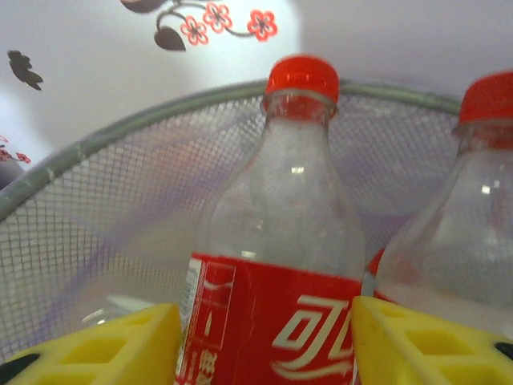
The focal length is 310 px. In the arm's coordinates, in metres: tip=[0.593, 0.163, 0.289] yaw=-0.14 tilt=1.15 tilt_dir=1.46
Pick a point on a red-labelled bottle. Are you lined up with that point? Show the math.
Red-labelled bottle: pixel (277, 241)
Where the gripper would land if lowered vertically: (264, 315)
Gap right in the image ≈ 0.005 m
Gap up in the image ≈ 0.018 m
Image right, in the arm's axes = (cos(yaw), sin(yaw)) = (cos(-0.14), sin(-0.14)) = (0.990, -0.140)
Image up, in the arm's axes = (-sin(yaw), cos(yaw)) = (0.140, 0.990)
Move = gap right × image right + gap up × image up = 0.005 × (0.990, -0.140) + 0.018 × (0.140, 0.990) = (0.007, 0.017) m
Goal = tip + move = (0.593, 0.163) + (0.007, 0.017) = (0.600, 0.180) m
Distance to move = √(0.007² + 0.017²) = 0.018 m
Lined up (within 0.02 m)? 0.018 < 0.02, so yes
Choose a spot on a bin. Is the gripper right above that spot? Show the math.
Bin: pixel (120, 132)
Where the gripper would land if lowered vertically: (264, 315)
Gap right in the image ≈ -0.064 m
Gap up in the image ≈ 0.082 m
Image right, in the arm's axes = (cos(yaw), sin(yaw)) = (cos(-0.14), sin(-0.14)) = (0.990, -0.140)
Image up, in the arm's axes = (-sin(yaw), cos(yaw)) = (0.140, 0.990)
Move = gap right × image right + gap up × image up = -0.064 × (0.990, -0.140) + 0.082 × (0.140, 0.990) = (-0.052, 0.090) m
Goal = tip + move = (0.593, 0.163) + (-0.052, 0.090) = (0.541, 0.253) m
Distance to move = √((-0.052)² + 0.090²) = 0.104 m
Lined up (within 0.02 m)? 0.104 ≥ 0.02, so no
